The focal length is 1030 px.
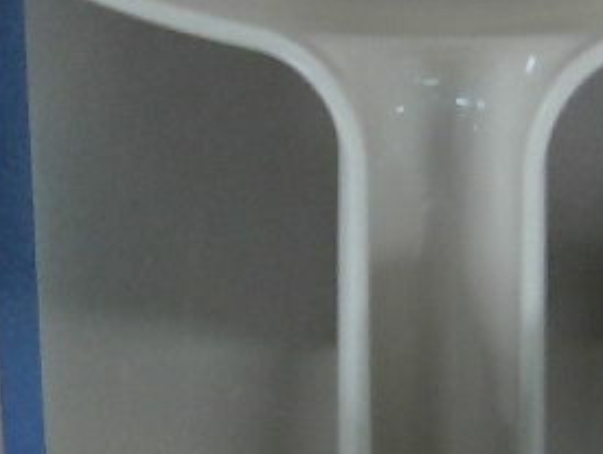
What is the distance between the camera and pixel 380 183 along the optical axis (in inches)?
6.15

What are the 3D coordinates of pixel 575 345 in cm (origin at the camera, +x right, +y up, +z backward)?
(6.1, -2.6, -22.4)

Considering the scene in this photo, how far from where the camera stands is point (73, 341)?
0.764 ft

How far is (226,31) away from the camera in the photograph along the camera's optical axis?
0.537 feet

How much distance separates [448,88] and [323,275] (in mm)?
77

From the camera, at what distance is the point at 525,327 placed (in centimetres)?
15.1

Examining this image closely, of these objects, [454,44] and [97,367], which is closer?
[454,44]

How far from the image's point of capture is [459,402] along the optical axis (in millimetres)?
154

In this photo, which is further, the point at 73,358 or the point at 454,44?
the point at 73,358

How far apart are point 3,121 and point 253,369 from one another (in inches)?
2.99

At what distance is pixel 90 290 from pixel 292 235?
0.047 m

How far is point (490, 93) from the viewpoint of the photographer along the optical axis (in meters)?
0.156

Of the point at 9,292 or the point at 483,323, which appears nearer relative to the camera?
the point at 483,323

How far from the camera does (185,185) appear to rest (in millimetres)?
224

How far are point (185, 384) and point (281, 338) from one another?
2.5 centimetres

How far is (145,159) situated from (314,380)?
0.061 metres

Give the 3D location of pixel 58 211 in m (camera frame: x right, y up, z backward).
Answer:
(-0.053, 0.003, -0.228)

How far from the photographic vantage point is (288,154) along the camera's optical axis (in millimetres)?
221

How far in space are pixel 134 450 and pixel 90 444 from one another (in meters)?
0.010

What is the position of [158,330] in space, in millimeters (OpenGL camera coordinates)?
(-32, -23, -231)

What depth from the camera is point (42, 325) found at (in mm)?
233
